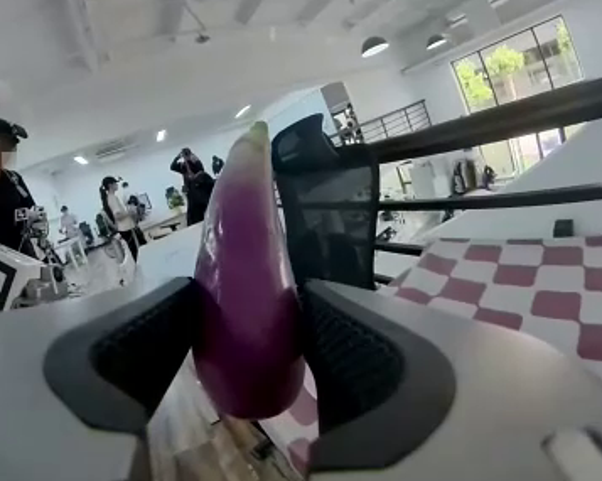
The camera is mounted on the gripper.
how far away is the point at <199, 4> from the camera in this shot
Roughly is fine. Estimated at 234 cm.
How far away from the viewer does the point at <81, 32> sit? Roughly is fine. Depth: 162 cm.
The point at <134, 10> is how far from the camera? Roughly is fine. 188 cm, roughly.
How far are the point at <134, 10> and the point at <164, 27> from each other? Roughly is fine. Roughly 65 cm.
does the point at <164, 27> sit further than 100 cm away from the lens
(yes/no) yes
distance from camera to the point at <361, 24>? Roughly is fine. Estimated at 416 cm.
